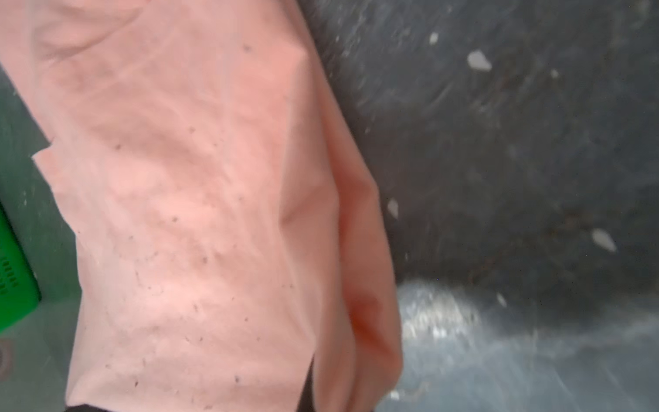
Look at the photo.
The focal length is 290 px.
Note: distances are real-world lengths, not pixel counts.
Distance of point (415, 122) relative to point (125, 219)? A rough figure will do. 16 cm
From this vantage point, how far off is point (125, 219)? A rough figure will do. Maybe 16 cm.
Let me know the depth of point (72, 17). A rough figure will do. The depth is 15 cm.
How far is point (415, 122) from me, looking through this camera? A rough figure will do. Estimated at 9 cm.
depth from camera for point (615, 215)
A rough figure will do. Roughly 7 cm from the viewpoint.
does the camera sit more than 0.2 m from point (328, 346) No.
